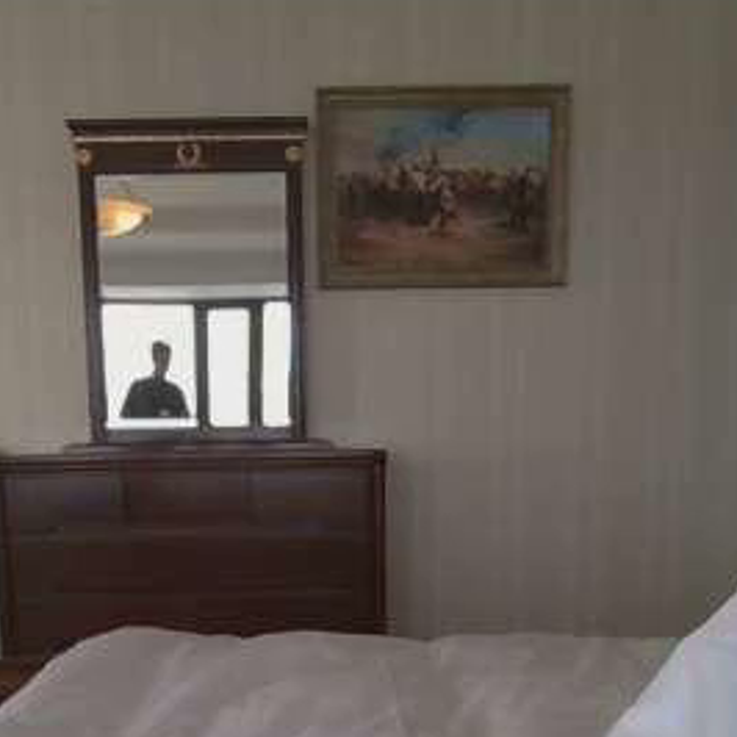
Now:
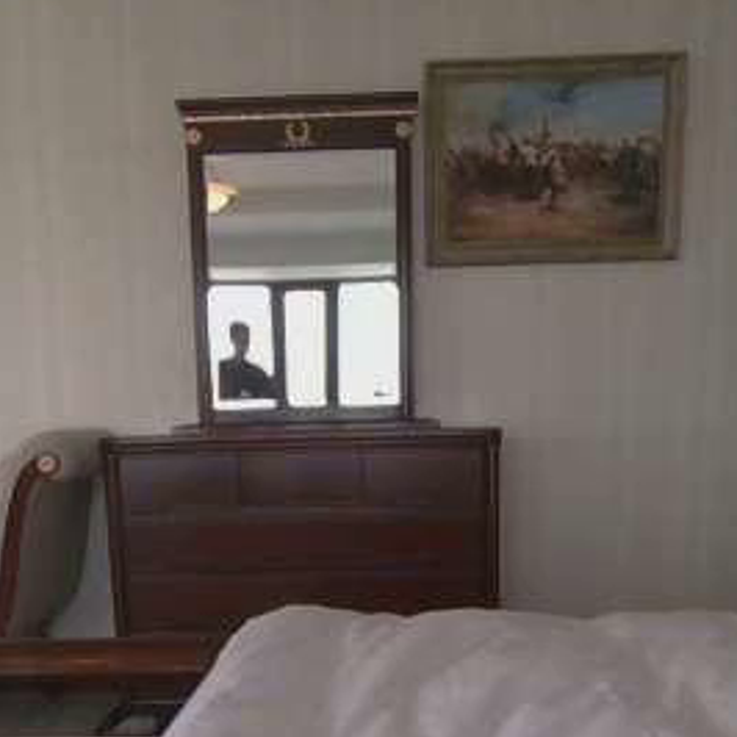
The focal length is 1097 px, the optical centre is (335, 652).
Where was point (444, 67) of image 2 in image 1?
[335, 94]
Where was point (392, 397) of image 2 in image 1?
[282, 418]
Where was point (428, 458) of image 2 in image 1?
[314, 479]
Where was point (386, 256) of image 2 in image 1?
[278, 277]
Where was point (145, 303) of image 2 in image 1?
[37, 322]
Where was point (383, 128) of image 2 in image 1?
[273, 152]
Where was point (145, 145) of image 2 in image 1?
[35, 165]
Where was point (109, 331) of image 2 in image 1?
[1, 349]
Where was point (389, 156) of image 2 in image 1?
[279, 179]
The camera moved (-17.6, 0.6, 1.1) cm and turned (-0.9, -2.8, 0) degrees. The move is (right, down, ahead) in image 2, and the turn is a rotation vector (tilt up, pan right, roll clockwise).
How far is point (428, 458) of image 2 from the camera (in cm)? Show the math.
Match in image 1: (314, 479)
Lens distortion: small
Corrected for the turn = (314, 479) rotated by (0.9, 2.8, 0) degrees = (368, 461)
Parallax in x = 368 - 428 = -60 px
Pixels from centre = 368 - 335 = 33 px
Depth = (focal length * move right - pixels from centre * move ahead) / parallax = (1097 * (-17.6) - 33 * 1.1) / (-60) = (-19307.2 - 36.3) / (-60) = -19343.5 / (-60) = 322.4 cm
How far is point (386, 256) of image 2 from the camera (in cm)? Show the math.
Match in image 1: (278, 277)
Lens distortion: small
Corrected for the turn = (278, 277) rotated by (0.9, 2.8, 0) degrees = (331, 258)
Parallax in x = 331 - 386 = -55 px
Pixels from centre = 331 - 335 = -4 px
Depth = (focal length * move right - pixels from centre * move ahead) / parallax = (1097 * (-17.6) - (-4) * 1.1) / (-55) = (-19307.2 - (-4.4)) / (-55) = -19302.8 / (-55) = 351.0 cm
